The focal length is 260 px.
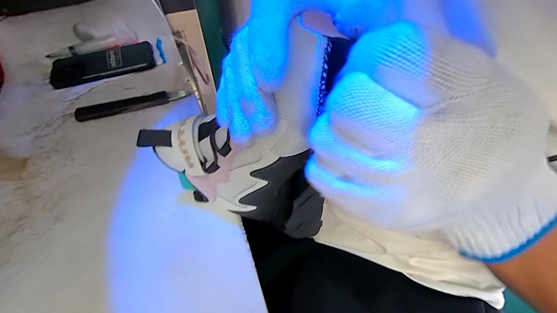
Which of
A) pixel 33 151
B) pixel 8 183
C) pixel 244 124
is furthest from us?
pixel 33 151

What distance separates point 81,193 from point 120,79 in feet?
0.745

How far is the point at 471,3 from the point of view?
139 millimetres

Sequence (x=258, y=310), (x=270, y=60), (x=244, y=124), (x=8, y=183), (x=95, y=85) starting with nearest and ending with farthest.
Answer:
(x=270, y=60), (x=244, y=124), (x=258, y=310), (x=8, y=183), (x=95, y=85)

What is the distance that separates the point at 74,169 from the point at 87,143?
46 millimetres

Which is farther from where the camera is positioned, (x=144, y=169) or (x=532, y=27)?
(x=144, y=169)

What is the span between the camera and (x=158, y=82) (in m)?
0.447

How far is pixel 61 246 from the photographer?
272mm

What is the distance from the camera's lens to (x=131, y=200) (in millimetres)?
308

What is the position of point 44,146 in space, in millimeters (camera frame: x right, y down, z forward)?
(-324, -13, 356)

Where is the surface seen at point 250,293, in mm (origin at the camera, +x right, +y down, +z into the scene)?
(-27, 131, 246)

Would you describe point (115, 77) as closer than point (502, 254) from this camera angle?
No

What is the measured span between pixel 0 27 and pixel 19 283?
468 mm

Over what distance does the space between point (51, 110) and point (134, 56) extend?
0.528 ft

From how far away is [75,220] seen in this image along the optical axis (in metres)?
0.291

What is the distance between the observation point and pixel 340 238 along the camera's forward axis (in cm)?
35.9

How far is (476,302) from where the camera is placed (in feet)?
1.012

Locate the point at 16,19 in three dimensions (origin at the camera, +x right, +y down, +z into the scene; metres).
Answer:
(-0.468, -0.245, 0.460)

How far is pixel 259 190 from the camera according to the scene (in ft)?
0.718

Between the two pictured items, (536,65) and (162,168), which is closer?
(536,65)

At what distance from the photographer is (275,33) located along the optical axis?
0.130 metres

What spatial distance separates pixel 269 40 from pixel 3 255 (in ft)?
1.141

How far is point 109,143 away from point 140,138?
0.601ft
